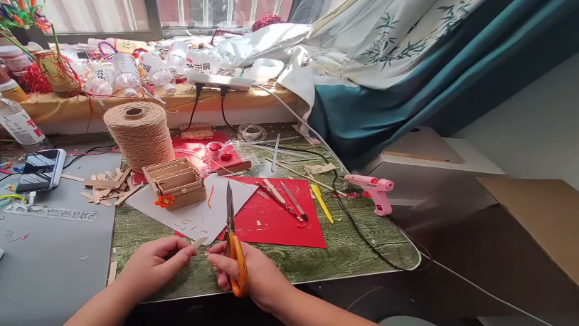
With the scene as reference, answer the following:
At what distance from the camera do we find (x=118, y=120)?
14.34 inches

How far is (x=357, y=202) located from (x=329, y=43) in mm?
786

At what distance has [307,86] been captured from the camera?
0.67 meters

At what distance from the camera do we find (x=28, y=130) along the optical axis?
0.39 meters

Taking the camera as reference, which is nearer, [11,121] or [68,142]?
[11,121]

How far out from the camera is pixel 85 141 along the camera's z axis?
20.86 inches

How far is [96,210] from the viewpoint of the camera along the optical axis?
14.96 inches

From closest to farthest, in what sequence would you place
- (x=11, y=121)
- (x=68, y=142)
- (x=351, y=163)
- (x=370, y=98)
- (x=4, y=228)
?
1. (x=4, y=228)
2. (x=11, y=121)
3. (x=68, y=142)
4. (x=370, y=98)
5. (x=351, y=163)

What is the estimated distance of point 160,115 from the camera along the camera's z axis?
1.353 ft

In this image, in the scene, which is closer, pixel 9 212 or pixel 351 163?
pixel 9 212

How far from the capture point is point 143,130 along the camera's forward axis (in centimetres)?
38.1

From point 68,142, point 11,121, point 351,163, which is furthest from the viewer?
point 351,163

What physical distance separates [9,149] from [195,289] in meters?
0.72

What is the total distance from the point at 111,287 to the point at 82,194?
30.9 cm

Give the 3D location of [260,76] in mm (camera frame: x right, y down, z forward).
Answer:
(-83, -320, 647)

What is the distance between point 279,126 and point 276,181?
30.3cm

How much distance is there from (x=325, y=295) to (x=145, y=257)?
105.0 cm

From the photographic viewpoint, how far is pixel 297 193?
56.5 cm

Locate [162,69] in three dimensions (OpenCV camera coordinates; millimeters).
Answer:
(-313, -321, 513)

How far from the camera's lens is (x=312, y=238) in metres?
0.48

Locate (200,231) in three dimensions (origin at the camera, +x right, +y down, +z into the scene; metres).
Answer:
(-0.171, 0.182, 0.416)

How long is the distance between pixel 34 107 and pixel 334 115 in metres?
0.81

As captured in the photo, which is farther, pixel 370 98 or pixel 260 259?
pixel 370 98
